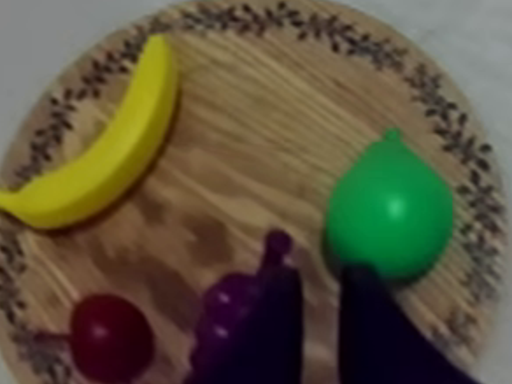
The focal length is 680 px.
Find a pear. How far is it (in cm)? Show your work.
Position in the image: (390, 209)
Endpoints: (341, 265), (434, 172)
Size in the image = sqrt((434 - 341)^2 + (265 - 172)^2) = 132 px
True size ≈ 6.9 cm
Depth = focal length * true size / size in the image = 680 * 6.9 / 132 = 35.5 cm
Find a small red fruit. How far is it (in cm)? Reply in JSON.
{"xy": [109, 335], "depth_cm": 34.6}
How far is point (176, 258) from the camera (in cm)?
40.5
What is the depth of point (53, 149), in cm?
43.3
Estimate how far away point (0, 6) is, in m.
0.50
